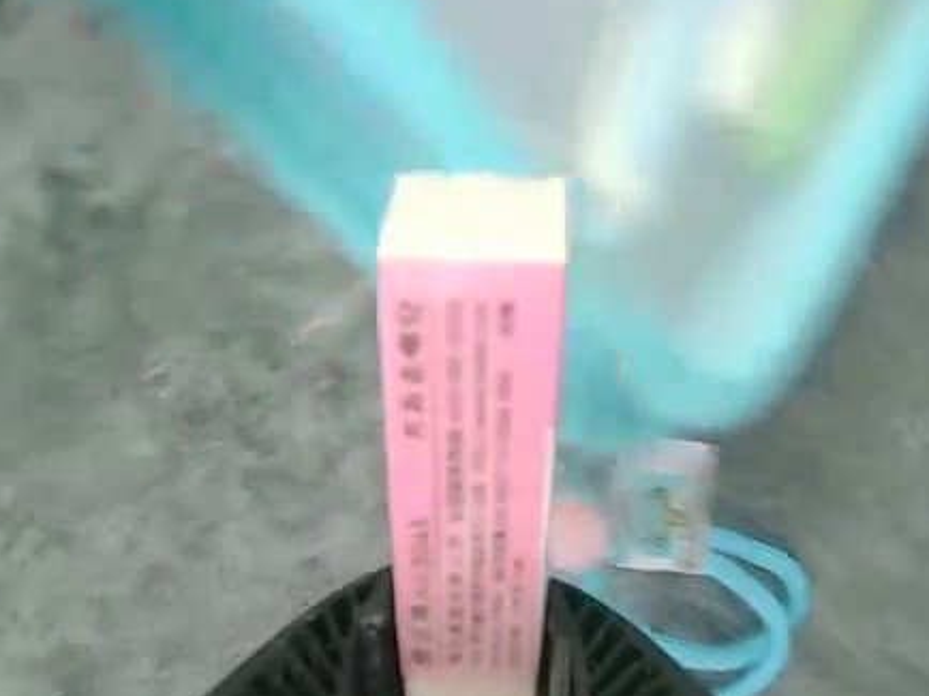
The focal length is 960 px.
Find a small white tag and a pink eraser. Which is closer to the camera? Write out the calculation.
Small white tag: pixel (664, 482), depth: about 23.5 cm
Pink eraser: pixel (474, 247), depth: about 8.1 cm
Comparison: 8.1 < 23.5
Closer: pink eraser
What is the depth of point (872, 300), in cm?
23.1
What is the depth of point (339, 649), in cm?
10.4
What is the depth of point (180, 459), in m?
0.228
